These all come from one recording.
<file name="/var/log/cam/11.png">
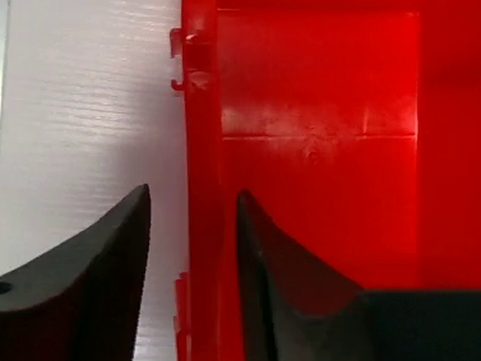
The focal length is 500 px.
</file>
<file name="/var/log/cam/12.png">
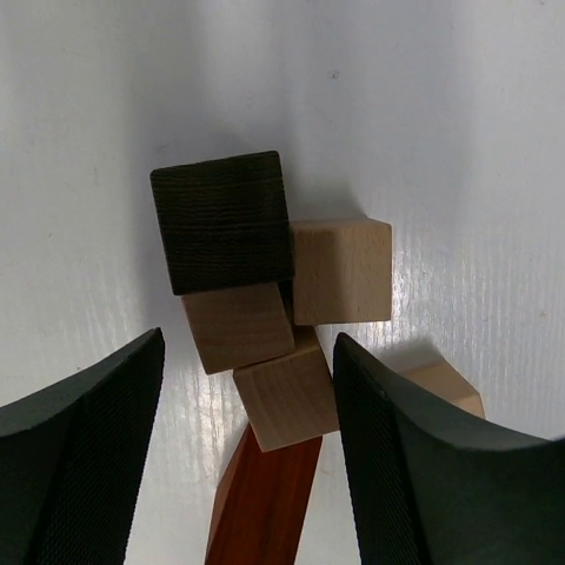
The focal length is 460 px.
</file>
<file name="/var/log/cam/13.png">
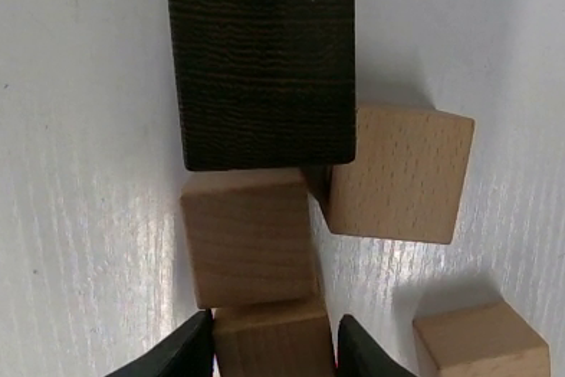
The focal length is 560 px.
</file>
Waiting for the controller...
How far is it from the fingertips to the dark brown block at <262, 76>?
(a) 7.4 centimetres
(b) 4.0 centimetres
(a) 7.4 centimetres

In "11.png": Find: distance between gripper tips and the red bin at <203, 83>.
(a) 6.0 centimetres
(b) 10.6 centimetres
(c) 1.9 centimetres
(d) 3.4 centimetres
(d) 3.4 centimetres

